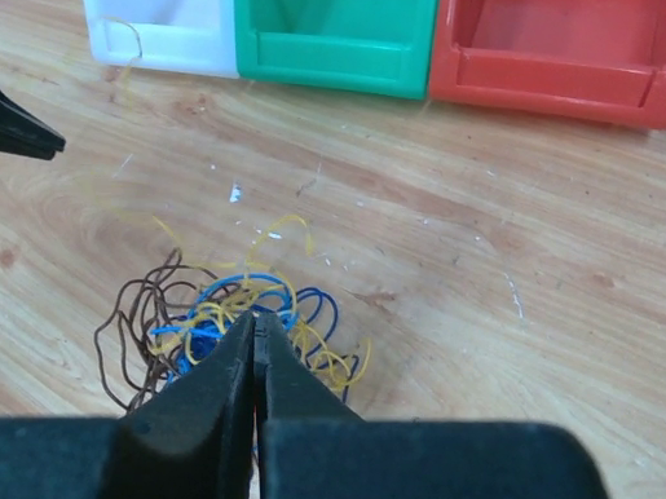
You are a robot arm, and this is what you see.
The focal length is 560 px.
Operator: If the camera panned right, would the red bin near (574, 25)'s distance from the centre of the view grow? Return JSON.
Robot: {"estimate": "no"}
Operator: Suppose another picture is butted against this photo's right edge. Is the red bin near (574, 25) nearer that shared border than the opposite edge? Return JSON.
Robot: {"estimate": "yes"}
